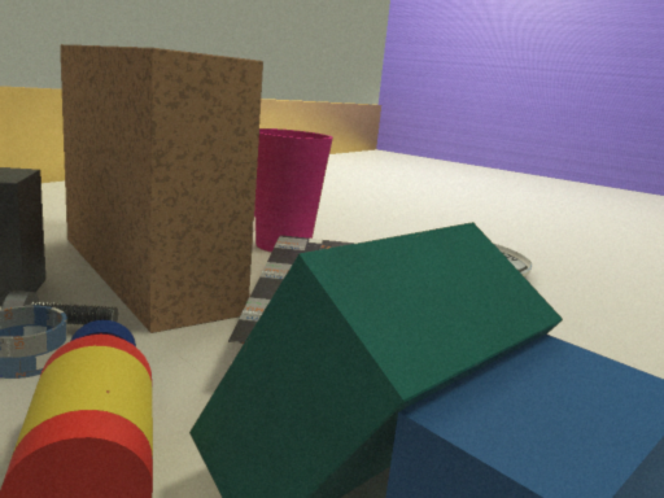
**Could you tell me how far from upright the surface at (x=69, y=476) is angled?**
0 deg

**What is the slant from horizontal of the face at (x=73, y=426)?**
4 deg

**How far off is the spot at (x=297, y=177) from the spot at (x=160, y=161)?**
19.2 centimetres

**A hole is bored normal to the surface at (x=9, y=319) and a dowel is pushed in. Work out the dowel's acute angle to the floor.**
1 deg

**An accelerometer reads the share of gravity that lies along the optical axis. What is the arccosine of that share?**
74 deg

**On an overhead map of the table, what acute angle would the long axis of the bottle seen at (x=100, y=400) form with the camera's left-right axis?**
73 deg

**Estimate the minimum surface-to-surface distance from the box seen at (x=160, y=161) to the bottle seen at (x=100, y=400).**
6.1 centimetres

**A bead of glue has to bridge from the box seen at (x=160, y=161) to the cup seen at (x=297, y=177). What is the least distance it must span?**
7.3 centimetres

